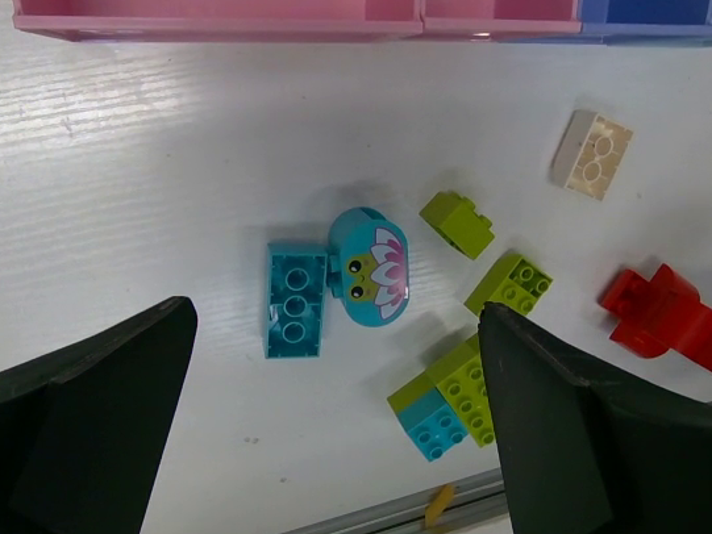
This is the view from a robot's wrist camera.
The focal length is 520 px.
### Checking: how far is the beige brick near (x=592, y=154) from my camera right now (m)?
0.310 m

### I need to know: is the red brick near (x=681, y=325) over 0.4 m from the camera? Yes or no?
no

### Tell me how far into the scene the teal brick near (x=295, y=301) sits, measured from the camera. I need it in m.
0.294 m

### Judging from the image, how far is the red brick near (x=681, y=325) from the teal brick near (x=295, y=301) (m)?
0.231 m

